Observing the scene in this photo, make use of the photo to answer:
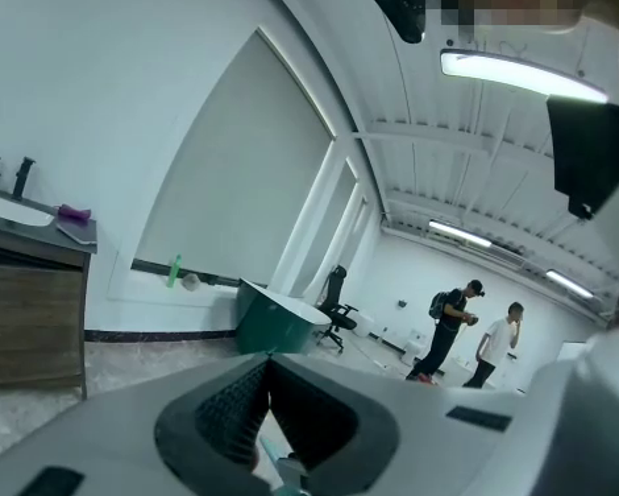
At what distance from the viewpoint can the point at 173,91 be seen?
2.494ft

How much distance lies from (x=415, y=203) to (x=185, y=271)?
382.6 centimetres

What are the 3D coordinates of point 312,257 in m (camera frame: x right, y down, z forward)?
(0.051, 0.147, 2.969)

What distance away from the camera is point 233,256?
1736mm

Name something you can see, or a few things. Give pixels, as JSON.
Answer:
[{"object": "dustpan", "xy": [289, 488]}]

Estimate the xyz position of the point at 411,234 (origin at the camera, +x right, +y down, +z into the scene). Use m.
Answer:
(2.436, -0.333, 4.665)

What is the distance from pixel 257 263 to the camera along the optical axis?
2.04 meters

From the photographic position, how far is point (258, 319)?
1.34 meters

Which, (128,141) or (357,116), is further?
(357,116)

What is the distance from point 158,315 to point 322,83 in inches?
101.46

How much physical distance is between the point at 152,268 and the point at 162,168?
0.78 metres

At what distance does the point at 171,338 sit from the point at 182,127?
1.49 meters

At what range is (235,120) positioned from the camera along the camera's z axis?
130.8 cm

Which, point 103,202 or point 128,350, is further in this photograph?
point 128,350

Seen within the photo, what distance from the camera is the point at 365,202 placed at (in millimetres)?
3986

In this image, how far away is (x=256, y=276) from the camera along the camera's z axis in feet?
6.87

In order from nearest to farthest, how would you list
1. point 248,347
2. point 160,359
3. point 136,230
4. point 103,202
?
point 103,202 < point 136,230 < point 160,359 < point 248,347

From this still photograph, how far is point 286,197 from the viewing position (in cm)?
209.0
